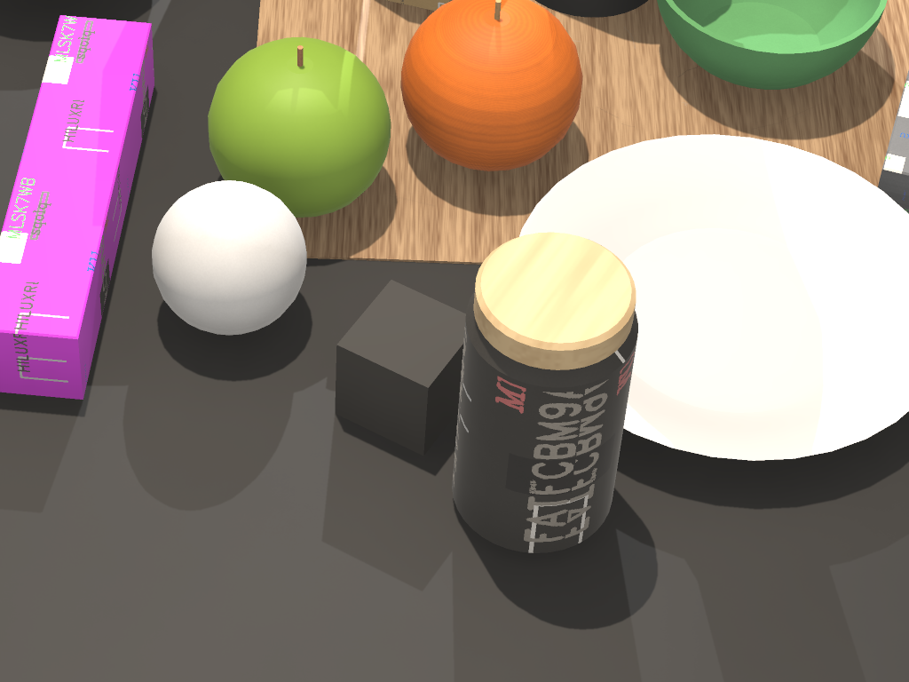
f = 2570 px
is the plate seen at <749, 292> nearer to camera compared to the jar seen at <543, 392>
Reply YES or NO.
NO
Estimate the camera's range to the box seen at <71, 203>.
about 111.7 centimeters
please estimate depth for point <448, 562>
about 104.8 centimeters
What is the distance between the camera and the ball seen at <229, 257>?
about 107.6 centimeters
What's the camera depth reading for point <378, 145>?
about 114.1 centimeters
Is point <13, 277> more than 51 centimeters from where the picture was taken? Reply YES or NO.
YES
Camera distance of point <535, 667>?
about 101.6 centimeters
